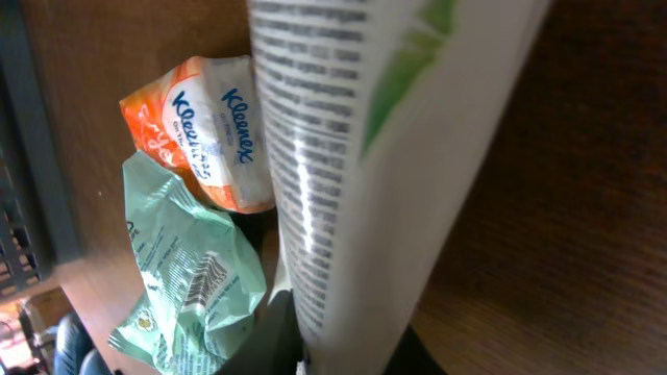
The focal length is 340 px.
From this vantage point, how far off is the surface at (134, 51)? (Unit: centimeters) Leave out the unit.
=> 18.9
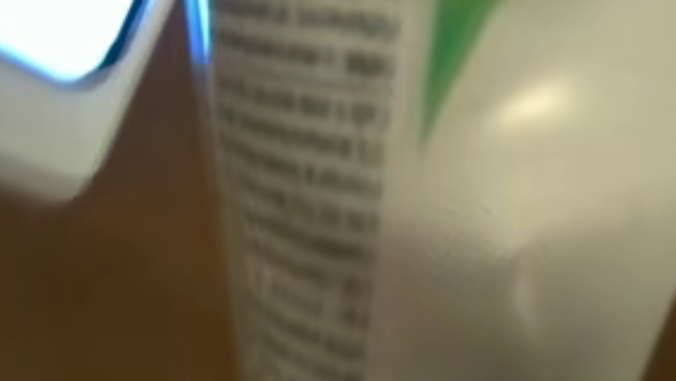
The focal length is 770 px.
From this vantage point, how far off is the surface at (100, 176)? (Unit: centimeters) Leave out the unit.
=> 36.4
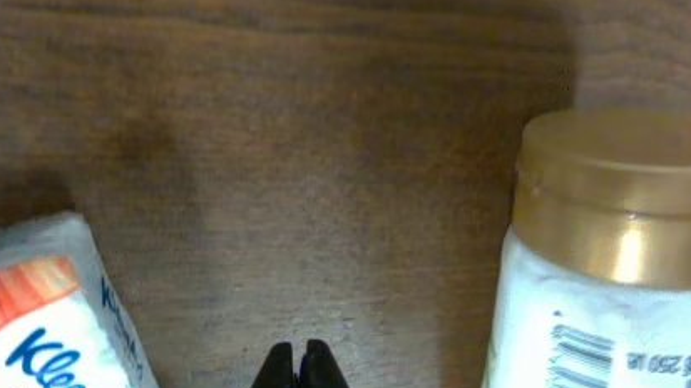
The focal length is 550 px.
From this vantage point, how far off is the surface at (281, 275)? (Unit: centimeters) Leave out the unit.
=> 13.6
